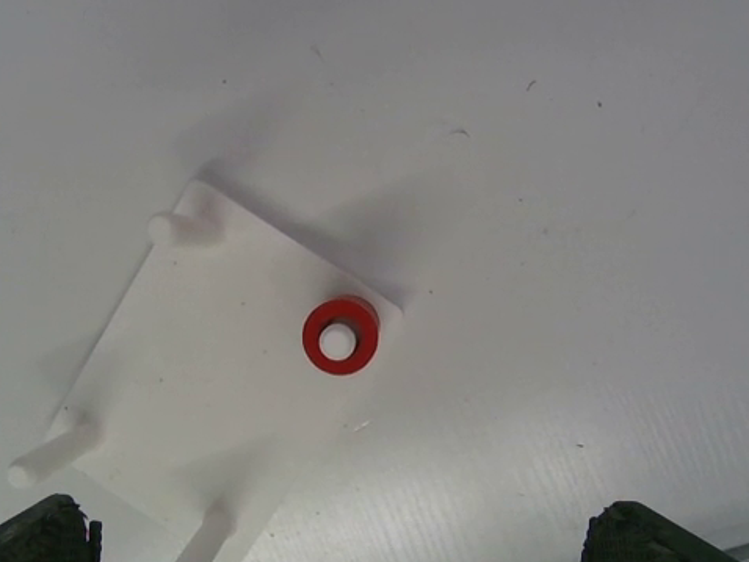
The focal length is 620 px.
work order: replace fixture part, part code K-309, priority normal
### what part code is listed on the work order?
K-309

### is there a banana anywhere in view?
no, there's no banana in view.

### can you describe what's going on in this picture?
a white plate with four upright pegs sits on a pale surface, seen from above. one of the pegs has a red ring around it, and dark gripper tips show at the bottom corners. there are a few small dark specks scattered about.

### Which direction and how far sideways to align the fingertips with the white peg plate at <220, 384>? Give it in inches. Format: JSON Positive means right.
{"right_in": -2.1}

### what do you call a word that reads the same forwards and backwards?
it's called a palindrome.

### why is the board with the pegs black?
it isn't black, the board is white.

